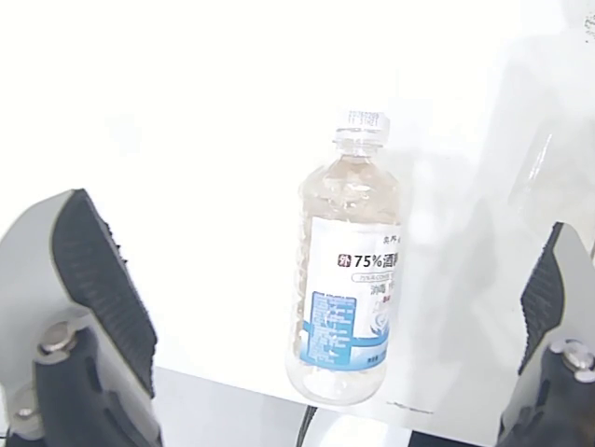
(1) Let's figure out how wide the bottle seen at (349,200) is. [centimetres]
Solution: About 5.9 centimetres.
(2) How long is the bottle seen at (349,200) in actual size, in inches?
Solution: About 7.0 inches.
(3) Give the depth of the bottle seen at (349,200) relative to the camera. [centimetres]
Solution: About 25.7 centimetres.
